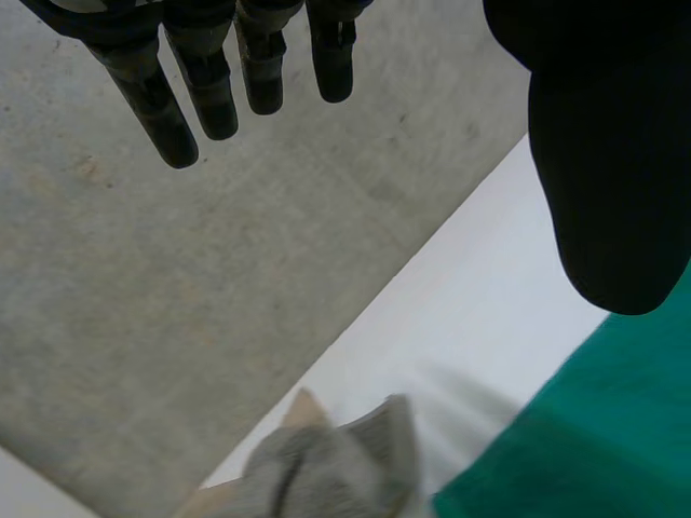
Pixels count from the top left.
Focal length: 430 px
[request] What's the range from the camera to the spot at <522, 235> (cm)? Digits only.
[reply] 43.2
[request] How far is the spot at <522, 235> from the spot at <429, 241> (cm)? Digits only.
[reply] 24.0
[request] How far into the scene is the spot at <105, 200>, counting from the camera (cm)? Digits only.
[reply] 55.7
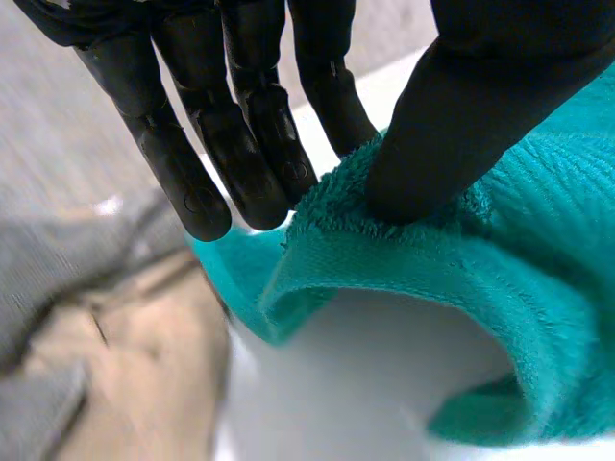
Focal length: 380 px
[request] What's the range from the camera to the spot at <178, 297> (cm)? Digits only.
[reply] 27.7
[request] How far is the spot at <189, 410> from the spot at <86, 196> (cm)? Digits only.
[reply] 55.1
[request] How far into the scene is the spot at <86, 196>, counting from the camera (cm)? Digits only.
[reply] 62.7
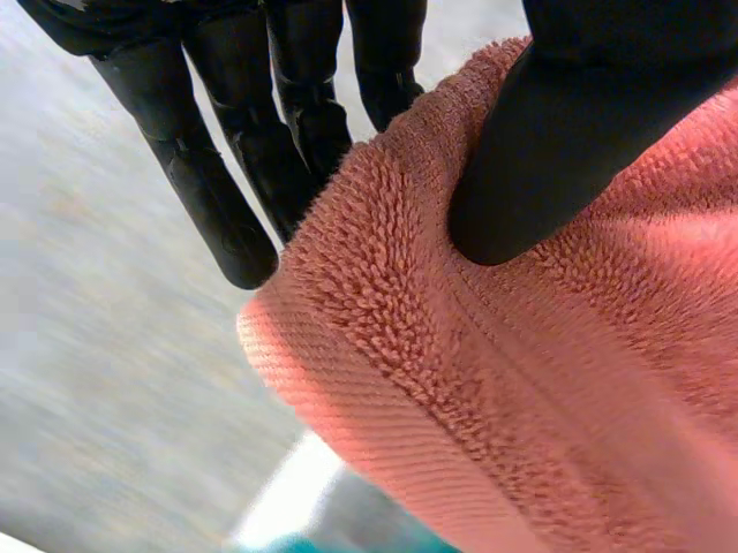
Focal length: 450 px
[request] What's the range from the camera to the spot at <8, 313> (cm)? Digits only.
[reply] 48.9
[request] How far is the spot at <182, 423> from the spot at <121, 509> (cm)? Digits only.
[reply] 11.8
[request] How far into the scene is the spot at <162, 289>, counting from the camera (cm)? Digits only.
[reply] 54.4
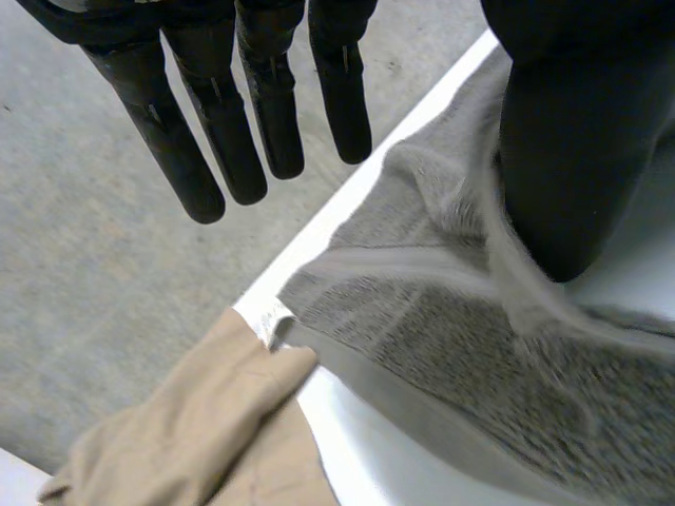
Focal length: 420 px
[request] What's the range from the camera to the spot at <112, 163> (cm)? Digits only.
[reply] 54.8
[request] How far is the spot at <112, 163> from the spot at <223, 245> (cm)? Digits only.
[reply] 18.0
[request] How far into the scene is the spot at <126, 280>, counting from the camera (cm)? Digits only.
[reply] 56.4
